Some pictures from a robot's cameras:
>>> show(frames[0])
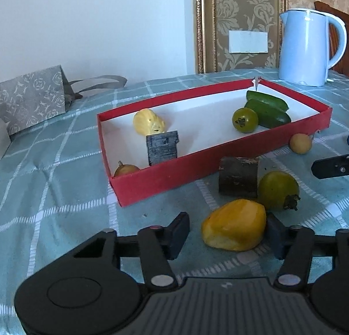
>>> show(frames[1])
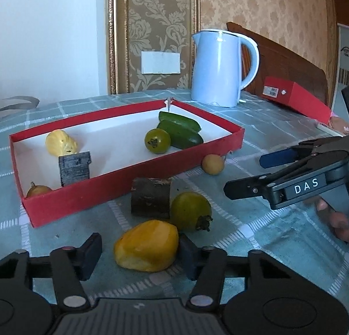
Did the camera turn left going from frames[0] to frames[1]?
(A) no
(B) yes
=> A
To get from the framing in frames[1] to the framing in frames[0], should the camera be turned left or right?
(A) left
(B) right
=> A
